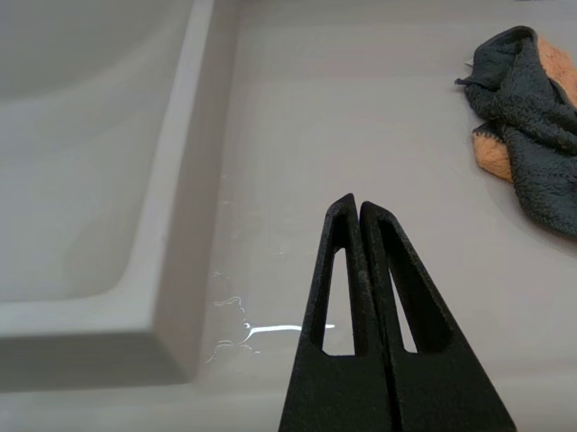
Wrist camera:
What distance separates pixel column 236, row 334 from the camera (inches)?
about 9.4 inches
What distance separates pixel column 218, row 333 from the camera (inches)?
about 9.4 inches
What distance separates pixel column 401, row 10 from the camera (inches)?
about 15.4 inches
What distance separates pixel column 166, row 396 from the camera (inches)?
about 8.8 inches
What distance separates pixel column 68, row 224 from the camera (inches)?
about 12.6 inches
